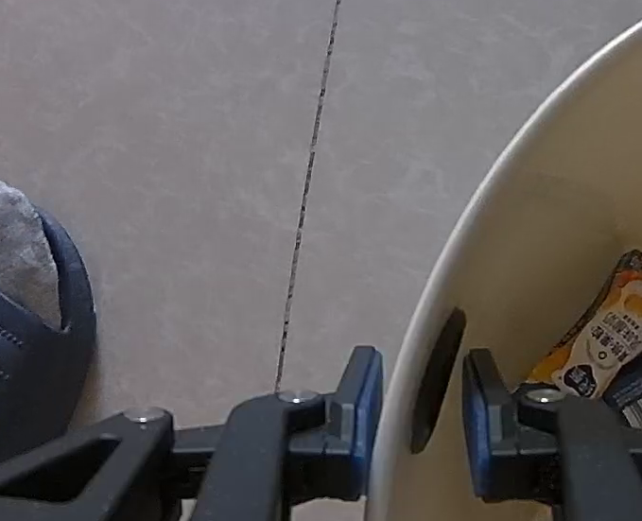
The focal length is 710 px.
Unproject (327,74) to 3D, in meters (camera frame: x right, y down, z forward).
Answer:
(0.003, -0.105, 0.410)

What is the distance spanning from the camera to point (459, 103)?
392 mm

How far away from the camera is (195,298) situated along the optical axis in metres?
0.403

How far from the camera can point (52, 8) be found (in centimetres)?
45.9

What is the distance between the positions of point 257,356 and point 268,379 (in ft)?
0.044

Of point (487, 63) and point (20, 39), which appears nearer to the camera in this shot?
point (487, 63)

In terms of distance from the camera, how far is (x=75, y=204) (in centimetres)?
42.8

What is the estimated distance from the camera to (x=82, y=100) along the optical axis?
0.440 meters

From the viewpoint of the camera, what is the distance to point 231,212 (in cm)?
40.8

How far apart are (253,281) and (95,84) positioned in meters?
0.165

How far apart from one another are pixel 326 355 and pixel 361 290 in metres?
0.038

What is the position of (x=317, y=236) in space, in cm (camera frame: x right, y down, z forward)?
(-0.2, -1.3, 39.6)

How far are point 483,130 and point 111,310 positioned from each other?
0.759 ft

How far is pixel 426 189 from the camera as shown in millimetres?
388

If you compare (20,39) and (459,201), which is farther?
(20,39)

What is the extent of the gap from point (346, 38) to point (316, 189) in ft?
0.298

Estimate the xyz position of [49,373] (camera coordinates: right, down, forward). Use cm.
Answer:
(-15.1, 6.4, 38.5)

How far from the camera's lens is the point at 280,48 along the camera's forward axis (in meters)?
0.419

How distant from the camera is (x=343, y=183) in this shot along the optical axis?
398mm

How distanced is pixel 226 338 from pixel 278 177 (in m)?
0.092
